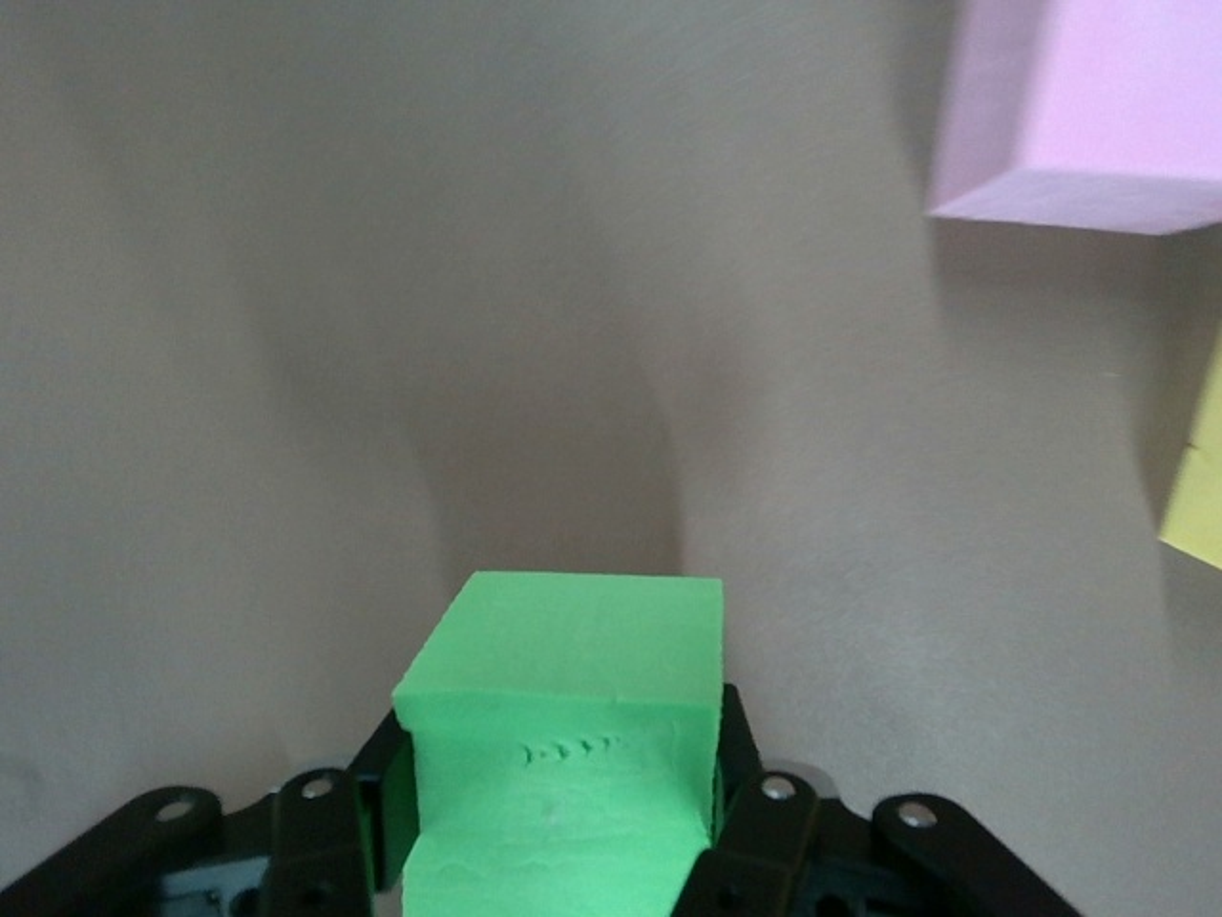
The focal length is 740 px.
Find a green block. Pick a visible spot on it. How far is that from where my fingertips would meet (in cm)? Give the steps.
Where the fingertips would meet: pixel (570, 746), depth ≈ 16.4 cm
Green block: pixel (558, 702), depth ≈ 12.8 cm
Forward = object depth − fingertip depth = 12.8 − 16.4 = -3.6 cm
Right of the fingertips ≈ 0.0 cm
Down from the fingertips ≈ -2.2 cm
Straight-line distance = √(forward² + right² + down²) = √((-3.6)² + 0.0² + (-2.2)²) = 4.2 cm
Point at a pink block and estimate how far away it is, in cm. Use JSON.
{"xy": [1083, 104], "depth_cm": 13.8}
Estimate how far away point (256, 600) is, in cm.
24.7
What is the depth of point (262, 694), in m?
0.25
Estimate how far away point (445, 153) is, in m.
0.21
